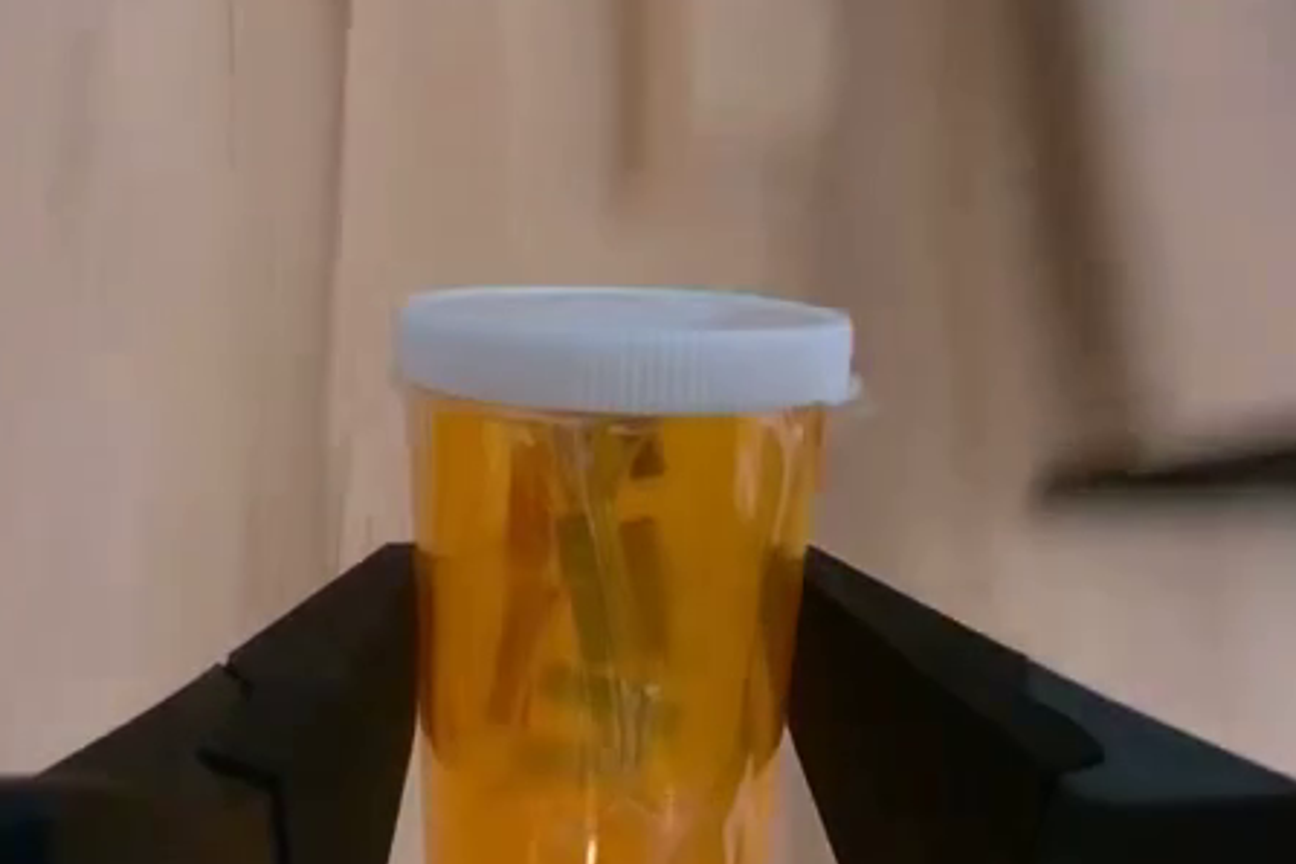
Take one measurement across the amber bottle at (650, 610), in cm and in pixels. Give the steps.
True span: about 3.6 cm
Edge pixels: (424, 610), (798, 610)
Apparent span = 798 - 424 = 374 px
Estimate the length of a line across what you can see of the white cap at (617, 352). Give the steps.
True span: about 4.2 cm
Edge pixels: (395, 352), (850, 352)
Apparent span = 850 - 395 = 455 px
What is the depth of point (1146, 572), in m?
0.23
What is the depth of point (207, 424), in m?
0.23
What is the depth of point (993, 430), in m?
0.23
